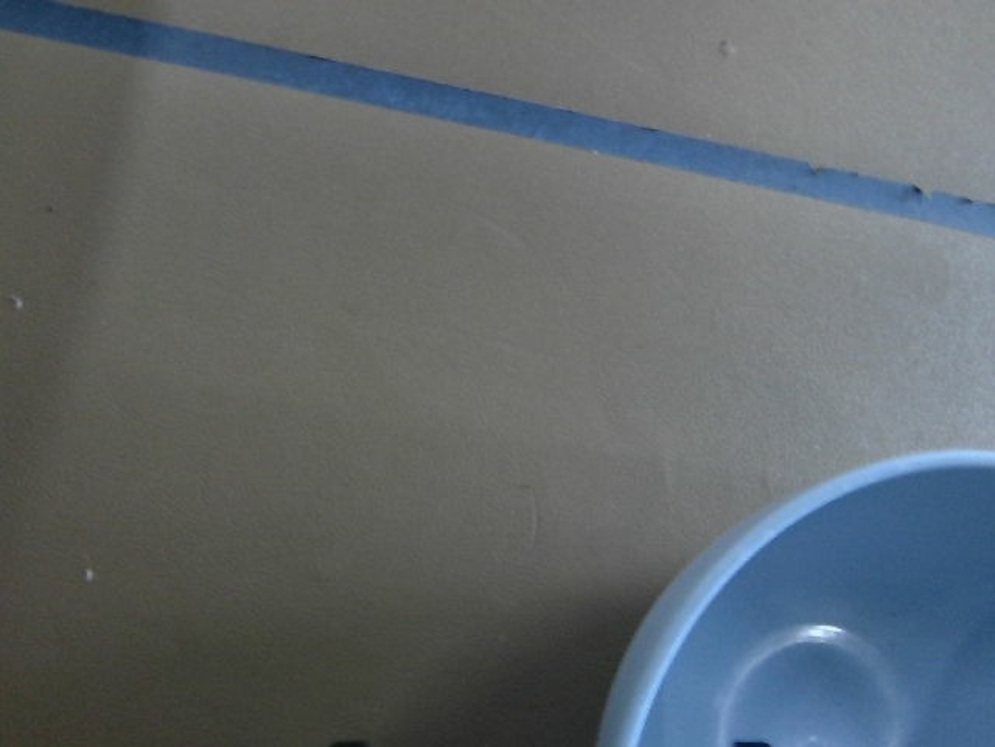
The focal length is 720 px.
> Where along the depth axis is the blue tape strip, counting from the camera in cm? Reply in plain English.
The blue tape strip sits 19.2 cm from the camera.
